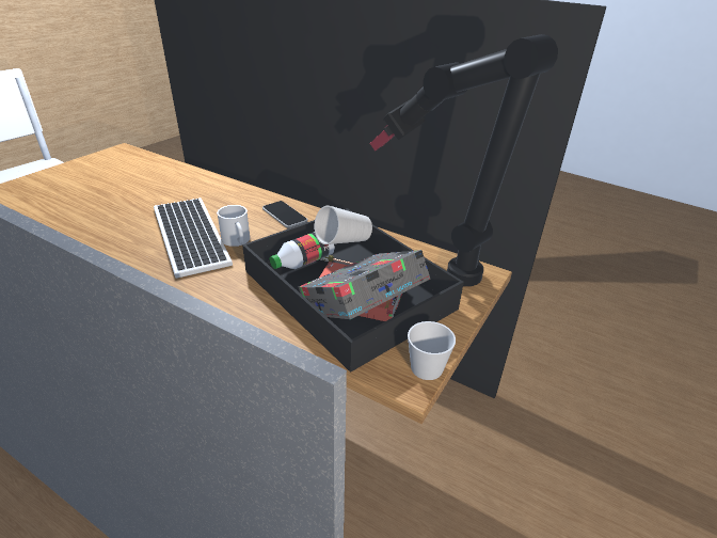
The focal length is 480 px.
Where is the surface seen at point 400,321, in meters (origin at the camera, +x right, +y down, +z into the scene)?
(0.080, 0.101, 0.921)

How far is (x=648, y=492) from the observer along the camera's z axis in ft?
4.82

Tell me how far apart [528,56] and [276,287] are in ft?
2.12

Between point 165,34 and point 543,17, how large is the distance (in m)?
1.33

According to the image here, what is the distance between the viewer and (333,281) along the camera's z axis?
0.94 meters

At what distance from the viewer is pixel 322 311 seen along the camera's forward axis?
95.4cm

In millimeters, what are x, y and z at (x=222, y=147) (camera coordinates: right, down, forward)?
(-528, -469, 1888)

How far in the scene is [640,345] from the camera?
6.592ft

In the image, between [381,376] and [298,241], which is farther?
[298,241]

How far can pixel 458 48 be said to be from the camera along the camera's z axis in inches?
48.58

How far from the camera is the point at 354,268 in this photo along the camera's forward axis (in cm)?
101.1

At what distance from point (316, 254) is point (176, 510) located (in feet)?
1.88

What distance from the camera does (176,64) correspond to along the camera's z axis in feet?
5.92

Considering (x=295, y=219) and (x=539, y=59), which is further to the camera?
(x=295, y=219)

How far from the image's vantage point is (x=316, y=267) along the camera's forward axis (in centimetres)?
116.1

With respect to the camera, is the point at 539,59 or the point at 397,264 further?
the point at 397,264

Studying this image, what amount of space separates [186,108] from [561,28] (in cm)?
138.8

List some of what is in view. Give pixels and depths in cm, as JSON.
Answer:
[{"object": "bottle", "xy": [301, 252], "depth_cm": 109.3}, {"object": "box", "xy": [366, 283], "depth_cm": 90.1}, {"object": "phone", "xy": [285, 214], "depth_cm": 136.1}, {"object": "cup", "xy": [430, 343], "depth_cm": 91.2}]
